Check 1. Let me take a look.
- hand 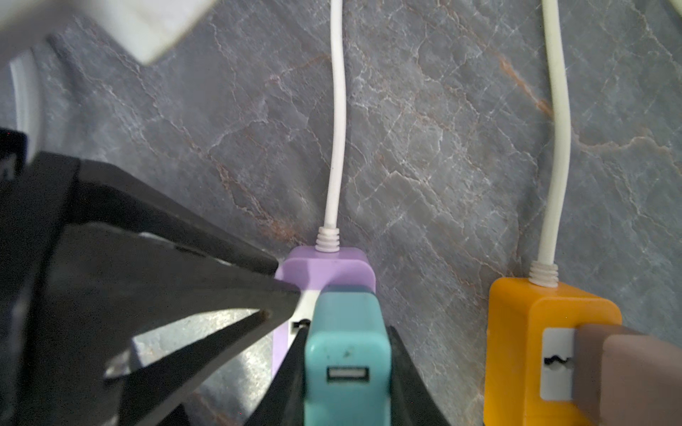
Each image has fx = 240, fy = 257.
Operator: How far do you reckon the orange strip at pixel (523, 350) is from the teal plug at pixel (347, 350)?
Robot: 10.7 centimeters or so.
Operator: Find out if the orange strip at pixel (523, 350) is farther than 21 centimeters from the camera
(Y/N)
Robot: N
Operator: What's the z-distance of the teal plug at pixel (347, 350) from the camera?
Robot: Maybe 7.0 centimeters.
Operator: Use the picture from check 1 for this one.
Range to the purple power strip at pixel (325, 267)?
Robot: It's roughly 11.6 centimeters from the lens.
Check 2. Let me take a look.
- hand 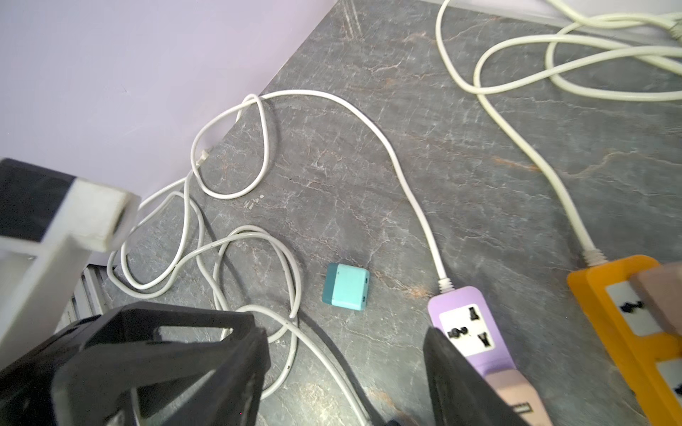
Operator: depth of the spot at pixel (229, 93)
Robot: Estimated at 47.9 centimeters.
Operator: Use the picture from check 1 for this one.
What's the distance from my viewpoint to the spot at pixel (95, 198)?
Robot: It's roughly 7.4 centimeters from the lens.
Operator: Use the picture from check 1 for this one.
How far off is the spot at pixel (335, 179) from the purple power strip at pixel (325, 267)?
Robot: 4.7 centimeters or so.
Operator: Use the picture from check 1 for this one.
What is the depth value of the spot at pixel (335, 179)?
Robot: Roughly 13.6 centimeters from the viewpoint.
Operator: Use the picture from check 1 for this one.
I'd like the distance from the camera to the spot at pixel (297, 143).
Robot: Looks like 14.6 centimeters.
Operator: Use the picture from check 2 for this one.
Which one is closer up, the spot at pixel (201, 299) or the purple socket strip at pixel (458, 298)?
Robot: The purple socket strip at pixel (458, 298), I think.
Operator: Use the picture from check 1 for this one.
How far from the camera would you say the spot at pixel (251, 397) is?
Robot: Estimated at 14.4 centimeters.
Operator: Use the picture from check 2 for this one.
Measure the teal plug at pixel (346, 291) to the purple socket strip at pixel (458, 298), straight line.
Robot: Straight line: 10.8 centimeters.
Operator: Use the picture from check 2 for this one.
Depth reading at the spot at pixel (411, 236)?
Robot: The spot at pixel (411, 236) sits about 28.0 centimeters away.
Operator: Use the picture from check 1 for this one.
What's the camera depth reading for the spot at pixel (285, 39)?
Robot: 14.6 centimeters from the camera.
